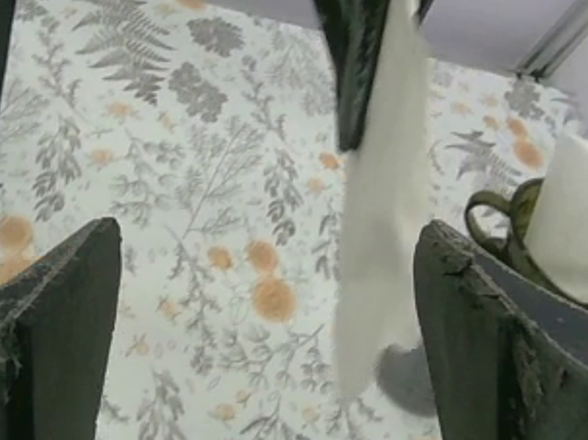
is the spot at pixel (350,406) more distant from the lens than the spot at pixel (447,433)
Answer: yes
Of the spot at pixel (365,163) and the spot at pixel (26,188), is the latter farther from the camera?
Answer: yes
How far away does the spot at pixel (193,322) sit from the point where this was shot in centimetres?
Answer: 59.1
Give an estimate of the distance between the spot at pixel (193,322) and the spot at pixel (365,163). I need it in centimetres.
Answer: 38.7
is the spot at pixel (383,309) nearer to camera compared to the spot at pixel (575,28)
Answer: yes
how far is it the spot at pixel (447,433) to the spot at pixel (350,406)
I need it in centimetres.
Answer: 49.2
